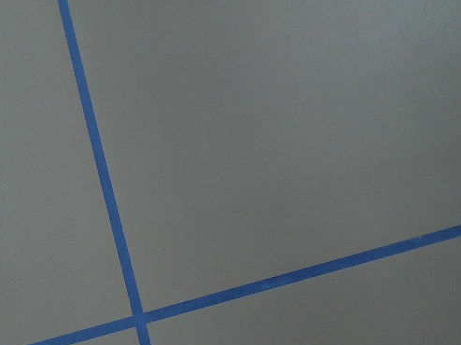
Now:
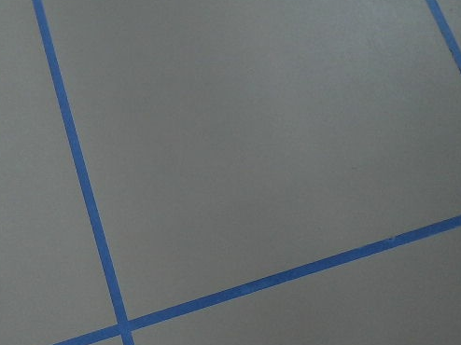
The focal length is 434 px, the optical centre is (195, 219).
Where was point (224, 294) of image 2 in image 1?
[242, 289]
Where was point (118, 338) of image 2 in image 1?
[133, 330]
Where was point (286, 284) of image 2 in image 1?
[306, 282]
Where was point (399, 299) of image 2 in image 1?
[423, 301]
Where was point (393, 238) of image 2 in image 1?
[419, 237]
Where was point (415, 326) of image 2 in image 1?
[438, 329]
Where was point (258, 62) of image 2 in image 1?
[285, 50]
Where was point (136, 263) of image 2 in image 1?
[153, 254]
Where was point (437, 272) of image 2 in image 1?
out of view
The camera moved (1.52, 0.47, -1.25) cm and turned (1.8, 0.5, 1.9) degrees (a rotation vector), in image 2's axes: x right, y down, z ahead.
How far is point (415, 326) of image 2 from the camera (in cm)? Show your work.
Match in image 1: (438, 329)
Lens distortion: small
With the camera's turn undone = (438, 329) rotated by (-1.8, -0.5, -1.9) degrees = (439, 335)
Parallax in x = 439 − 415 = 24 px
Pixels from centre = 439 − 195 = 244 px
Depth = (focal length × move right − pixels from centre × move ahead) / parallax = (434 × 1.52 − 244 × (-1.25)) / 24 = (659.68 − (-305)) / 24 = 964.68 / 24 = 40.2 cm
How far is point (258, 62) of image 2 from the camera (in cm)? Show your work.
Match in image 1: (285, 50)
Lens distortion: small
With the camera's turn undone = (285, 50) rotated by (-1.8, -0.5, -1.9) degrees = (275, 63)
Parallax in x = 275 − 258 = 17 px
Pixels from centre = 275 − 195 = 80 px
Depth = (focal length × move right − pixels from centre × move ahead) / parallax = (434 × 1.52 − 80 × (-1.25)) / 17 = (659.68 − (-100)) / 17 = 759.68 / 17 = 44.7 cm
